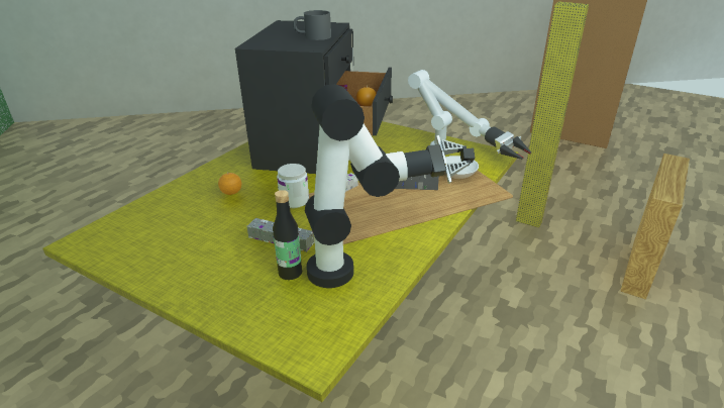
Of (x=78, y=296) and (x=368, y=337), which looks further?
(x=78, y=296)

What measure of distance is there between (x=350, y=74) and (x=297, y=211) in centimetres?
66.4

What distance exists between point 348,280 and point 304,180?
1.300 feet

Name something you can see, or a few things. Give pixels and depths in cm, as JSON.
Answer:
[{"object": "bottle", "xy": [286, 239], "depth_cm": 119.7}, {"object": "mug", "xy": [315, 24], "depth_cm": 162.3}, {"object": "jar", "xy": [294, 184], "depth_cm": 149.4}]

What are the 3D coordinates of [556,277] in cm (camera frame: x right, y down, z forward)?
(100.5, 37.7, 258.6)

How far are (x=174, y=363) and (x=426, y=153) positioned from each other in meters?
1.560

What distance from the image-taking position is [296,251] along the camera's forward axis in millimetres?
1229

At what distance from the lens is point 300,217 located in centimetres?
150.3

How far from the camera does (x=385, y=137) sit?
6.521ft

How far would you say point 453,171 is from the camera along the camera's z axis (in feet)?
3.891

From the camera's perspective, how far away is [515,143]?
1.718 m

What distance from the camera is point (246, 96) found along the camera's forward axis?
1633 mm

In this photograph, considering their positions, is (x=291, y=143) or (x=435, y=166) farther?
(x=291, y=143)

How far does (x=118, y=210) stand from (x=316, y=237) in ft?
2.456

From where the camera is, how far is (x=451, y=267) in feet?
8.755

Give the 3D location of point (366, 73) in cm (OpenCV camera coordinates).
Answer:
(1.6, -49.0, 191.3)

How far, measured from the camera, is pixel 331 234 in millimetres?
1158
